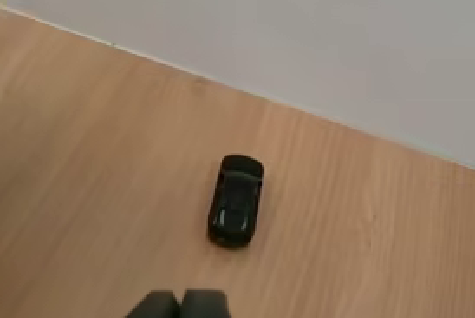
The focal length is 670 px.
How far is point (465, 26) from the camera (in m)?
0.41
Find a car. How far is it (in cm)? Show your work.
Pixel: (234, 202)
Opposite edges: (214, 196), (258, 207)
Span in the image = √((258 - 214)² + (207 - 196)²) = 45 px
Real span ≈ 2.6 cm
Depth = focal length × real span / span in the image = 670 × 2.6 / 45 = 38.7 cm
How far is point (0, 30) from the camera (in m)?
0.48
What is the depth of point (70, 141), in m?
0.42
